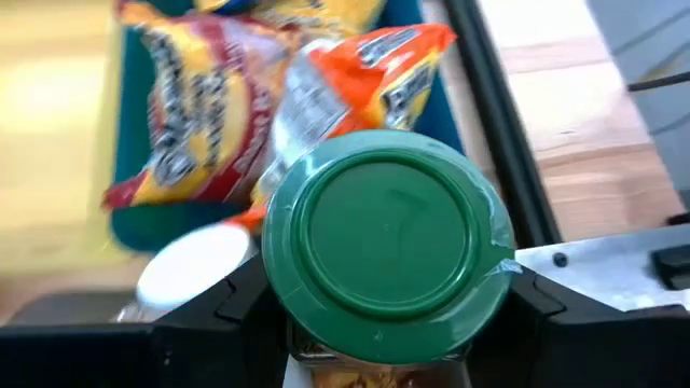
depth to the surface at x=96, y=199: 25 cm
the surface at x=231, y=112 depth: 18 cm
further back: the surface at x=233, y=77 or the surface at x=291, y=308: the surface at x=233, y=77
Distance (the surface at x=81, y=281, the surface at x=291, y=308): 23 cm
